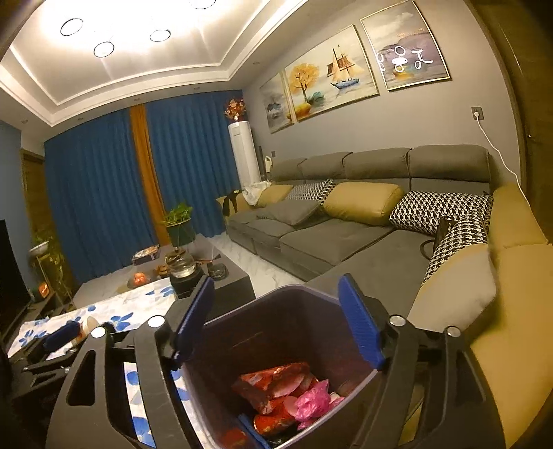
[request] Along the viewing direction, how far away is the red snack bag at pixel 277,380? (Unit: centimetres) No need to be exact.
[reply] 29 centimetres.
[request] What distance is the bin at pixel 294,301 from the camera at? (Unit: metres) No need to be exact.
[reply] 0.34 metres.
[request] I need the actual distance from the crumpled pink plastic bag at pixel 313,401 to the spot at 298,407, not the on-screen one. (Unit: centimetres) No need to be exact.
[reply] 3 centimetres.
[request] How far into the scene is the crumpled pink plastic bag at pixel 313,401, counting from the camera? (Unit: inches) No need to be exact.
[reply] 10 inches.
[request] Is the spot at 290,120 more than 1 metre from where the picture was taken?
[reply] Yes.
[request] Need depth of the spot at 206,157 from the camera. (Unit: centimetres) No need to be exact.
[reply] 314 centimetres.
